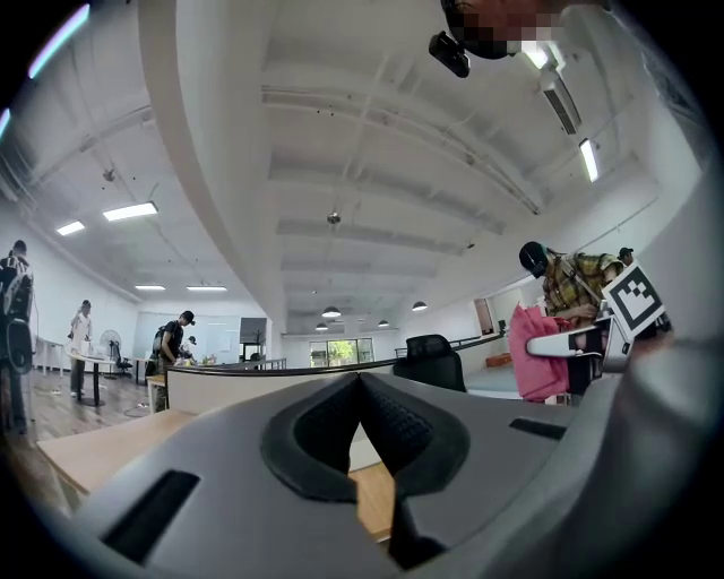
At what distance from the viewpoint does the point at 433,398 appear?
6.7 centimetres

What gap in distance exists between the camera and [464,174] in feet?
7.642

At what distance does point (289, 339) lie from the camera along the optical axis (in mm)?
5787

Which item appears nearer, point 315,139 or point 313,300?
point 315,139

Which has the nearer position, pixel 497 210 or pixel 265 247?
pixel 265 247

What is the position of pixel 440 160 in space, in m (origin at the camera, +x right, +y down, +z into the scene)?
(1.275, -2.011, 2.104)

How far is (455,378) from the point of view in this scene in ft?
3.353

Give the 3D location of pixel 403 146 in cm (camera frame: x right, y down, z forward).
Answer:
(63.3, -200.4, 192.1)

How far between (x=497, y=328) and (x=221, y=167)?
7150 millimetres

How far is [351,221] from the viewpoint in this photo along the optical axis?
11.316 ft

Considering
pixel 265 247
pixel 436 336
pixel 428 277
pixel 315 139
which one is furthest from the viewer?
pixel 428 277

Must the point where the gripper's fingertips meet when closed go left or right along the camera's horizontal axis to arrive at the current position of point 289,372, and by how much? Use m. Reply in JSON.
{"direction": "left", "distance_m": 0.404}

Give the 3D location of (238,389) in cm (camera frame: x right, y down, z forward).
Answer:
(-66.4, 55.3, 75.7)

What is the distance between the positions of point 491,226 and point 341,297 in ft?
17.111

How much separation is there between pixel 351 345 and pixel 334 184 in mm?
5108

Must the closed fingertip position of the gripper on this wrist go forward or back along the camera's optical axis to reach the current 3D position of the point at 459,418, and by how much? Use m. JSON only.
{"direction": "back", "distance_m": 0.060}

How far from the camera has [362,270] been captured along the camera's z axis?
16.374 ft

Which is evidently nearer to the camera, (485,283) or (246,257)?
(246,257)

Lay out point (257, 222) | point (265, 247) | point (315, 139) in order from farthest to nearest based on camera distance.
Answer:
point (265, 247) → point (257, 222) → point (315, 139)

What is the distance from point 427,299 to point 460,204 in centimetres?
376.7

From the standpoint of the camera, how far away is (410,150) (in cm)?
199.5

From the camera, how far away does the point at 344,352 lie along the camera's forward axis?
19.190 ft

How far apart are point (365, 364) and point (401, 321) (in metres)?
5.669

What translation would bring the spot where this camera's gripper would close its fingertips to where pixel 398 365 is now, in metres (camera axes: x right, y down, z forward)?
(0.256, 0.434, 0.923)

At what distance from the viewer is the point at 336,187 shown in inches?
97.29

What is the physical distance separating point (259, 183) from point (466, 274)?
5630 mm

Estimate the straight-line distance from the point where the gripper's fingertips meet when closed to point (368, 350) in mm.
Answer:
6282
